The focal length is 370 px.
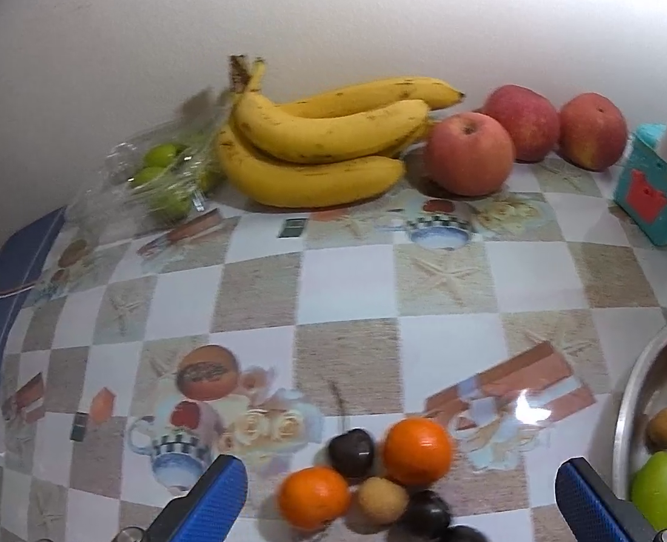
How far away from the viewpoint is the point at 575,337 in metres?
0.20

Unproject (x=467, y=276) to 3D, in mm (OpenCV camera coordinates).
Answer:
(91, 2, 243)

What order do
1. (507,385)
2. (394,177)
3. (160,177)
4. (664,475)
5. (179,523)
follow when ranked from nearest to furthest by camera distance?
1. (179,523)
2. (664,475)
3. (507,385)
4. (394,177)
5. (160,177)

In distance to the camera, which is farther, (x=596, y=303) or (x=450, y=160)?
(x=450, y=160)

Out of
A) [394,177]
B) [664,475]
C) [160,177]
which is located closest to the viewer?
[664,475]

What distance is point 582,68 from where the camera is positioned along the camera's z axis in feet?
0.99

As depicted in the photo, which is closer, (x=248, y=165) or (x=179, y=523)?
(x=179, y=523)

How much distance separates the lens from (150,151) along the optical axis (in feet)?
1.31

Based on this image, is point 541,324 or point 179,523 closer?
point 179,523

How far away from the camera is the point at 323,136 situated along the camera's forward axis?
28.0 cm

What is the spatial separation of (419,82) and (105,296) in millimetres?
341

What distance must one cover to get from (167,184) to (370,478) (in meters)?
0.30

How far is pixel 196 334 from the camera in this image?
0.26 metres

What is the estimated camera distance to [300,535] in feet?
0.54

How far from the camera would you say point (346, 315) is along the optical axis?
0.24m

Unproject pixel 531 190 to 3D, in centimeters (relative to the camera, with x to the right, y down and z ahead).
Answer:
(16.8, -7.9, 29.1)

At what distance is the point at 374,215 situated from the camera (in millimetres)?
295

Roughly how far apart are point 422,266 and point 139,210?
297mm

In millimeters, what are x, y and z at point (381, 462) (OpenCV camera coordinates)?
(23, 100, 176)

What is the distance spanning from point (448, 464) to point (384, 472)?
0.118ft

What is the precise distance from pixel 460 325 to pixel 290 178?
0.585 ft

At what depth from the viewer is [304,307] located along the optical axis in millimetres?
252

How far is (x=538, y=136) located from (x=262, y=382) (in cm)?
30.3
